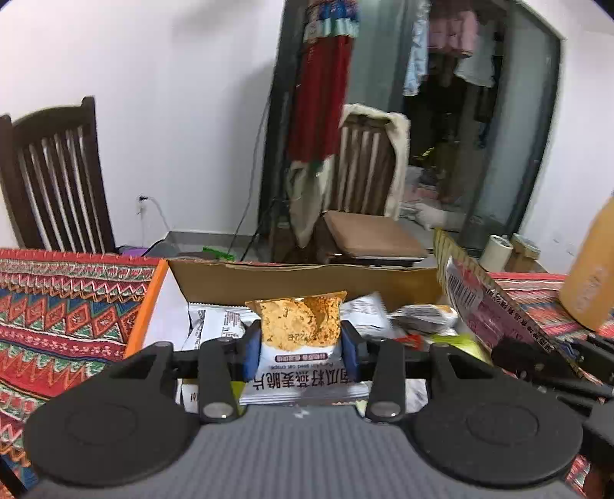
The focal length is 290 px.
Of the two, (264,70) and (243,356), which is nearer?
(243,356)

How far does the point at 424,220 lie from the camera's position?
100.53 inches

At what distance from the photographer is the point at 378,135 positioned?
1.224 m

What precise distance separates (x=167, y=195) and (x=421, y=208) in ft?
7.371

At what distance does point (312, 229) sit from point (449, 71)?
7.690ft

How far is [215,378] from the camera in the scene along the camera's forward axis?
0.240 feet

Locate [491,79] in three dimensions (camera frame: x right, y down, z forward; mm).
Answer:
(1759, -1660, 1870)

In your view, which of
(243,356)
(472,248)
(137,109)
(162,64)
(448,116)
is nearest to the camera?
(243,356)

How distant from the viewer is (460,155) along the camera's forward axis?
297.3 centimetres

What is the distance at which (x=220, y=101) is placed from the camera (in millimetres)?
1308

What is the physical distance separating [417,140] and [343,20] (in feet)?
8.600

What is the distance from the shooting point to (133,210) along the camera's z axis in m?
1.090

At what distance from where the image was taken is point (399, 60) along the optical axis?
1363 millimetres

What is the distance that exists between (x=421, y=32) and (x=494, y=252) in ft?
6.012

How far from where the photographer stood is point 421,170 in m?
3.277

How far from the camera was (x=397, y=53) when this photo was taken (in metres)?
1.344

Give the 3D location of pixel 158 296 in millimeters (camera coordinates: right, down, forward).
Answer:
(-113, 31, 203)

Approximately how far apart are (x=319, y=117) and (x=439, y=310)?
1012 millimetres

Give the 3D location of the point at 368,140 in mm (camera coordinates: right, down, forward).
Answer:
(301, -538, 1232)

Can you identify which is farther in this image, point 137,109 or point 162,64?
point 162,64

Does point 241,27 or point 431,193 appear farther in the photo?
point 431,193

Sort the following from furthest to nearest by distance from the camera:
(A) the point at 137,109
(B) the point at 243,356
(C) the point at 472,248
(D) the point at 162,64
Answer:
(C) the point at 472,248
(D) the point at 162,64
(A) the point at 137,109
(B) the point at 243,356

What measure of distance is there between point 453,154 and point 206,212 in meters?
2.990
